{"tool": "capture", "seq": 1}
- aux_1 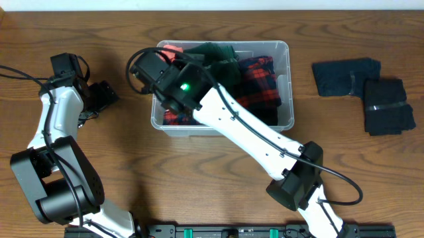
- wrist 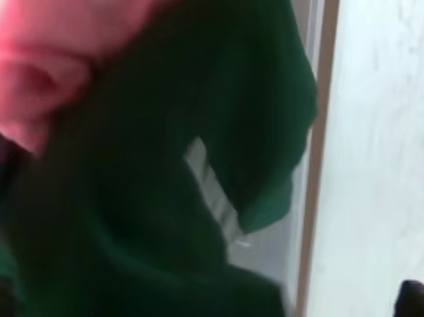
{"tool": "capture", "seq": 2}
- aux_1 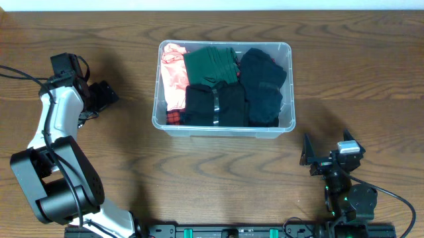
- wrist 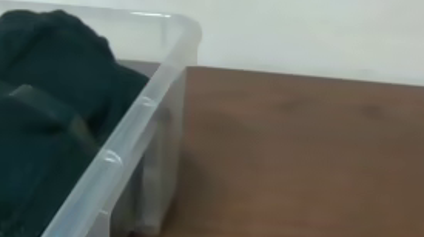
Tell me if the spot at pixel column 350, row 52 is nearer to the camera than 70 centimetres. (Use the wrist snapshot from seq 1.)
yes

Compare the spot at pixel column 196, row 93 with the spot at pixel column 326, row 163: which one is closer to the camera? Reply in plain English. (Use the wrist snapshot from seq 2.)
Looks like the spot at pixel column 326, row 163.

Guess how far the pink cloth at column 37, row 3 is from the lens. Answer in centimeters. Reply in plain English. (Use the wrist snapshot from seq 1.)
The pink cloth at column 37, row 3 sits about 15.0 centimetres away.

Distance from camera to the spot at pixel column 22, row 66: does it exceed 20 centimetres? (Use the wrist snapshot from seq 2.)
yes

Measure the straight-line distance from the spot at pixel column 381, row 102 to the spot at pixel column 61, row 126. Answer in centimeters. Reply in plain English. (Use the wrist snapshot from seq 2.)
About 40.3 centimetres.

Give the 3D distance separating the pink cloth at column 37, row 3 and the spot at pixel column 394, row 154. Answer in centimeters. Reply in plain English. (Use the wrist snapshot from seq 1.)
~43.3 centimetres

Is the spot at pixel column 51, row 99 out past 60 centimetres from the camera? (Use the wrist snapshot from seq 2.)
no

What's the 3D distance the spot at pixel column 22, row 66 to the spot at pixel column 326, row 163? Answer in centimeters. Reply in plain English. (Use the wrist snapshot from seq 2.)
Best guess: 26.9 centimetres.

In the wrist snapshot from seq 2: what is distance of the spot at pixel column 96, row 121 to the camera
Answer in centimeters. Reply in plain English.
Approximately 26.7 centimetres.

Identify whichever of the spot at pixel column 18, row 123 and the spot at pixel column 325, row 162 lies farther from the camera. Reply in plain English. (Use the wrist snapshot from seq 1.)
It would be the spot at pixel column 325, row 162.

